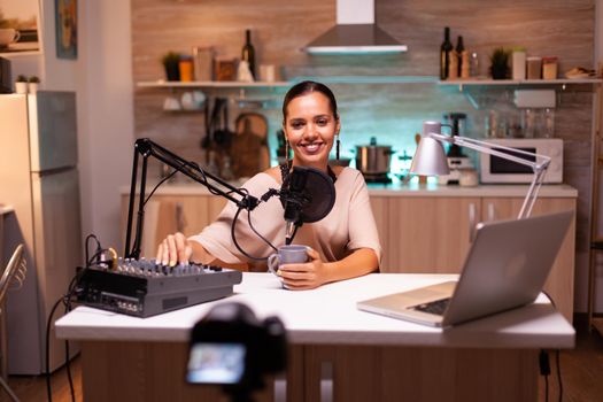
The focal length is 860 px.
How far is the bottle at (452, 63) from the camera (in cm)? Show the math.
Opposite edges: (454, 50), (452, 79)
Actual size ~ 17.8 cm
Size in pixels = sqrt((454 - 452)**2 + (79 - 50)**2) = 29 px
Depth = focal length * actual size / size in pixels = 860 * 17.8 / 29 = 527.9 cm
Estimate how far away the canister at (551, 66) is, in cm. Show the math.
Opposite edges: (550, 57), (550, 79)
Actual size ~ 13.6 cm
Size in pixels = 79 - 57 = 22 px
Depth = focal length * actual size / size in pixels = 860 * 13.6 / 22 = 531.6 cm
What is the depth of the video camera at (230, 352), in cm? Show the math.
Opposite edges: (188, 351), (288, 351)
Actual size ~ 10.1 cm
Size in pixels = 288 - 188 = 100 px
Depth = focal length * actual size / size in pixels = 860 * 10.1 / 100 = 86.9 cm
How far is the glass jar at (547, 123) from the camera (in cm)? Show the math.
Opposite edges: (548, 108), (548, 138)
Actual size ~ 18.4 cm
Size in pixels = 138 - 108 = 30 px
Depth = focal length * actual size / size in pixels = 860 * 18.4 / 30 = 527.5 cm
